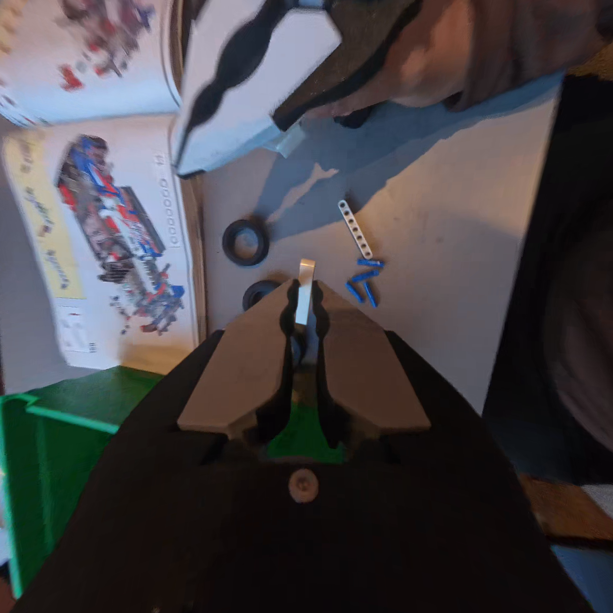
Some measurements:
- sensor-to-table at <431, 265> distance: 8.8 inches.
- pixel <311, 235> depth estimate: 9.5 inches.
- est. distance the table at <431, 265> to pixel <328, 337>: 6.8 inches.
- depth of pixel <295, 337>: 9.4 inches.
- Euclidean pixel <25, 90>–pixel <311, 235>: 11.4 inches.
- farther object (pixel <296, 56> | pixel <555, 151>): Pixel <555, 151>.
